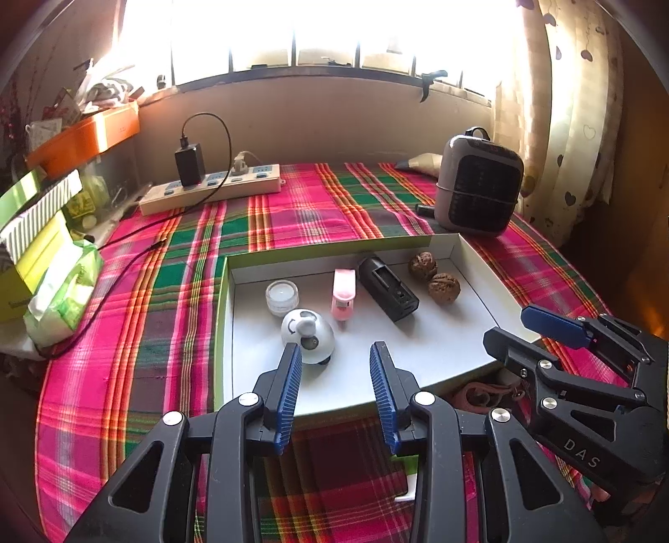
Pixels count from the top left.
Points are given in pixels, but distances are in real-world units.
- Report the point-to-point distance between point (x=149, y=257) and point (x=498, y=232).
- 0.466 meters
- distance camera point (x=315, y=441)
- 0.142 meters
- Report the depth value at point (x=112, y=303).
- 0.207 meters
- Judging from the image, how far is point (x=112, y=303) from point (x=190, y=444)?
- 0.251 meters
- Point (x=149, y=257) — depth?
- 0.264 meters
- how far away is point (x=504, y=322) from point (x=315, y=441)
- 0.191 meters
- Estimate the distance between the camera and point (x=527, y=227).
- 0.372 meters
